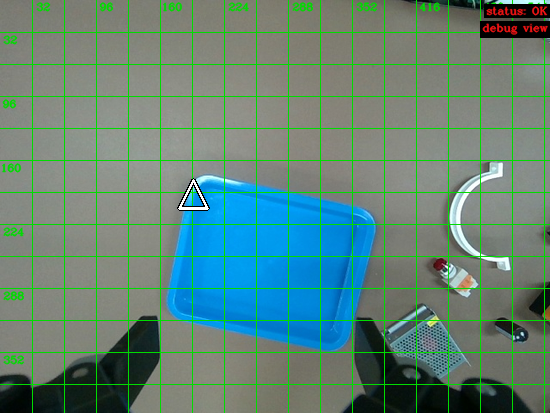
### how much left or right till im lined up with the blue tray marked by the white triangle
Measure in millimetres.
left 136

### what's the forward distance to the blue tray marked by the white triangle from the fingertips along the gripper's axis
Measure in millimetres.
419

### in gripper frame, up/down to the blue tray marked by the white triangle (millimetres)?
up 54

